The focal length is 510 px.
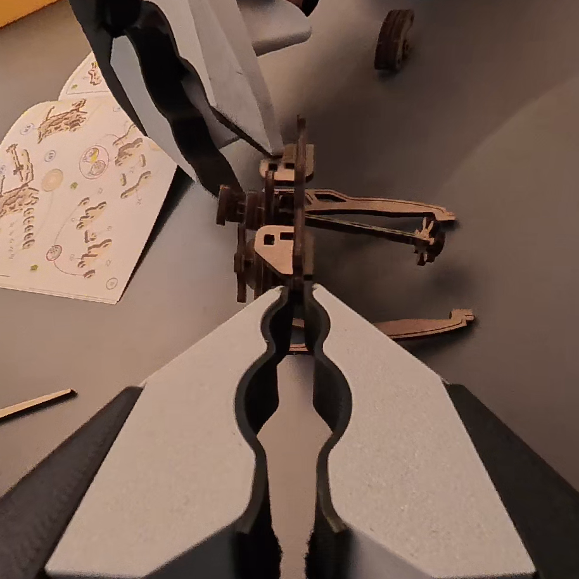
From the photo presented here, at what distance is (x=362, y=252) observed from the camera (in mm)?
218

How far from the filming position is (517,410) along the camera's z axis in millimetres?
160

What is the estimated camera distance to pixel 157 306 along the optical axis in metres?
0.237

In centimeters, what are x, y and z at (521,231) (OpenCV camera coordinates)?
(9.1, -2.1, 19.9)

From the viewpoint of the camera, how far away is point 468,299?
189mm

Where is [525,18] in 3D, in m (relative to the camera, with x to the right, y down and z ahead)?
(0.120, -0.135, 0.270)

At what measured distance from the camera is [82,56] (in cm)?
40.8

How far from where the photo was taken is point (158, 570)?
0.205ft

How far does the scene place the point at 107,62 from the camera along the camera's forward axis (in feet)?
0.811

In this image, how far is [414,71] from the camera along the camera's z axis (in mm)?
273

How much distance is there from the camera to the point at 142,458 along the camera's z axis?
8.0cm
